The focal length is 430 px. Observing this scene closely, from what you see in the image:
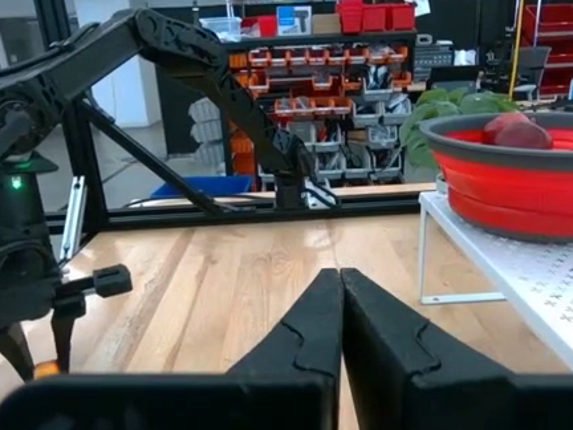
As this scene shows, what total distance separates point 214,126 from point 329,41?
1.014 meters

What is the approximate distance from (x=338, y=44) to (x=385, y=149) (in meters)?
0.626

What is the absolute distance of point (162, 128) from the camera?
5240 millimetres

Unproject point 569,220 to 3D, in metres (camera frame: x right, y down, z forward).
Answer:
(0.208, 0.004, 0.309)

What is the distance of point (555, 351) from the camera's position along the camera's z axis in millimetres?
233

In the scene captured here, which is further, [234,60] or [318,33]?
[234,60]

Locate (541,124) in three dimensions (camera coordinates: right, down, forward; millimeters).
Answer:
(263, -94, 432)

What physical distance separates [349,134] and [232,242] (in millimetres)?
1864

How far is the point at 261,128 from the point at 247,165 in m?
2.291

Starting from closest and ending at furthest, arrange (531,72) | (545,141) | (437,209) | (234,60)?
(545,141)
(437,209)
(234,60)
(531,72)

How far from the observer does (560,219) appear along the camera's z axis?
0.309 metres

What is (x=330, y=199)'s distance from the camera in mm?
811

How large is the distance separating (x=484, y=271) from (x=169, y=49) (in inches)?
16.48

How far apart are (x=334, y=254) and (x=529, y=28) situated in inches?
206.69

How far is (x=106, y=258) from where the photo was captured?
68.8 centimetres

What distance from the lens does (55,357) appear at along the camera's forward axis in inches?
18.01

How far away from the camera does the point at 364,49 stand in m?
2.303

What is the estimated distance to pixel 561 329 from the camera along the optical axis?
0.232m

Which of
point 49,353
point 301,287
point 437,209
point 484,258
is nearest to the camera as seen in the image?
point 484,258

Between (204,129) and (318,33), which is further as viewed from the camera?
(204,129)

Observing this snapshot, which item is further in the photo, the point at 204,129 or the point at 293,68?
the point at 204,129

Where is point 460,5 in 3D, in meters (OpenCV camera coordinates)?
(1.985, -2.376, 4.785)

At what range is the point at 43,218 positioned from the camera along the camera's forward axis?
1.276 ft
